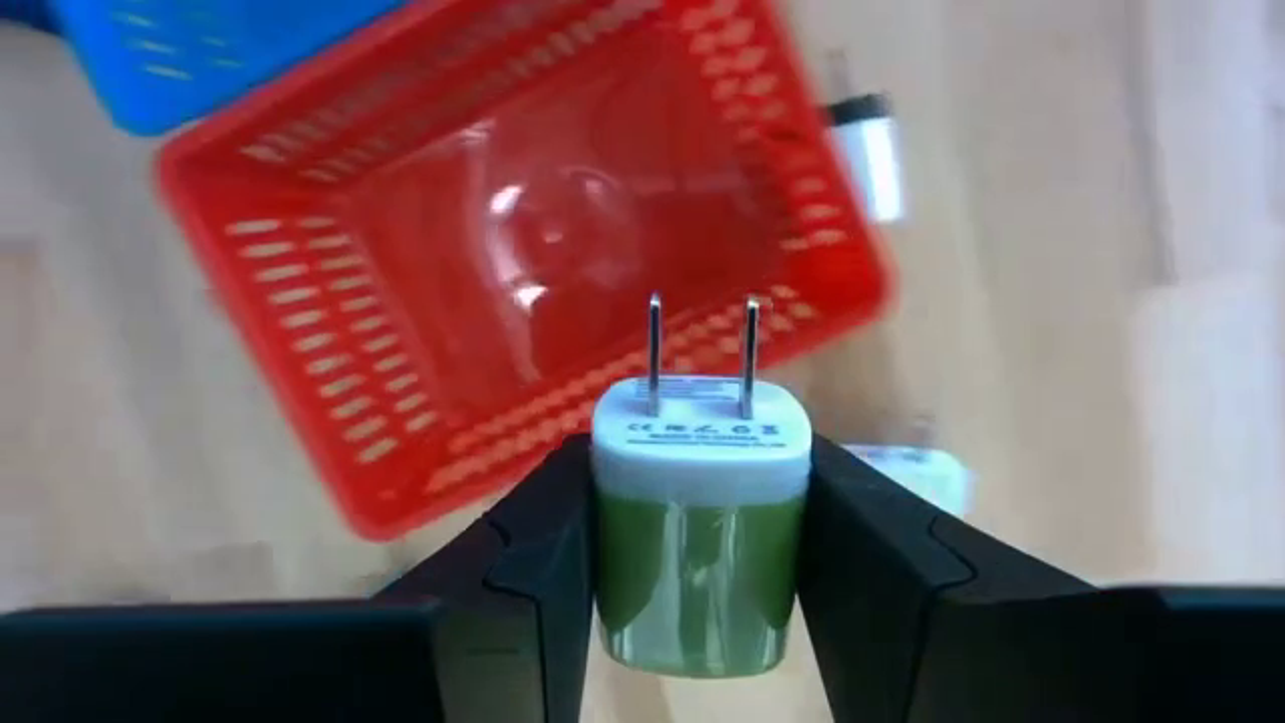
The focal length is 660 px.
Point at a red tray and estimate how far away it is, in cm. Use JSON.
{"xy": [527, 239], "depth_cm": 21.9}
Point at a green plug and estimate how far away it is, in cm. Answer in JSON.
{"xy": [701, 541], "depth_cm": 8.5}
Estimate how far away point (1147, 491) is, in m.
0.22
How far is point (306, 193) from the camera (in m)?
0.20
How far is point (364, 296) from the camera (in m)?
0.22
